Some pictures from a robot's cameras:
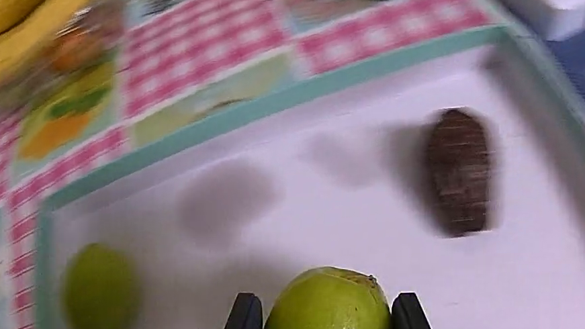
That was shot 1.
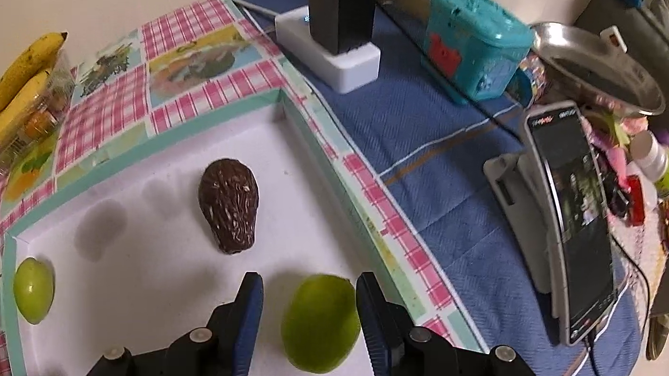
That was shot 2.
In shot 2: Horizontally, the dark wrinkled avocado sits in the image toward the left.
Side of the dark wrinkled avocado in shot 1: right.
